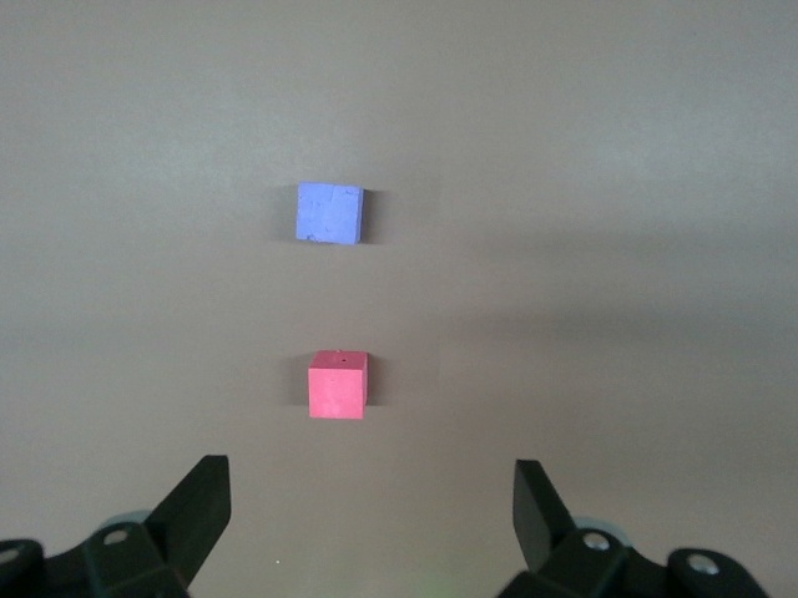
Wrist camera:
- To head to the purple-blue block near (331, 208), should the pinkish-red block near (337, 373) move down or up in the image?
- Up.
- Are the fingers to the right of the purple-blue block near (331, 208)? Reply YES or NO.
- YES.
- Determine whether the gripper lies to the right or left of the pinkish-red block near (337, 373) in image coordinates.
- Right.
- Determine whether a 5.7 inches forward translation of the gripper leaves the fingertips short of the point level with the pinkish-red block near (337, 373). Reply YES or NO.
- YES.
